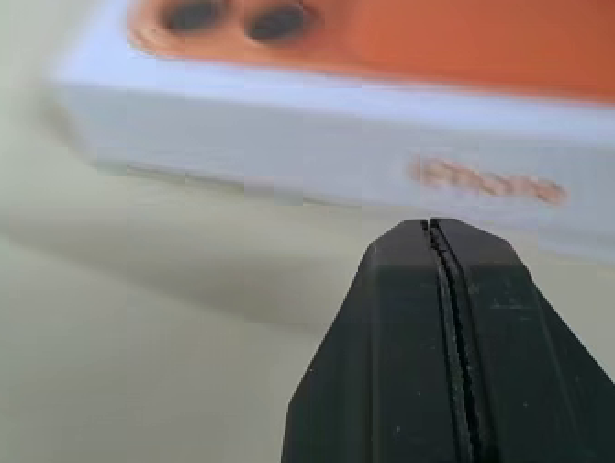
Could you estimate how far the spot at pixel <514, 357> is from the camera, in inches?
2.6 in
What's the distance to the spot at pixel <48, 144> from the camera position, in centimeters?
17.1 cm
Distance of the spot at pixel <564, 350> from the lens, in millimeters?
67 mm
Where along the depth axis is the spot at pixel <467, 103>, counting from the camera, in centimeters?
12.7 cm
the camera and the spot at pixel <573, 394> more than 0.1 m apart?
Nope
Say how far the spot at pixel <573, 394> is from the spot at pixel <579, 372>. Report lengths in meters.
0.003 m
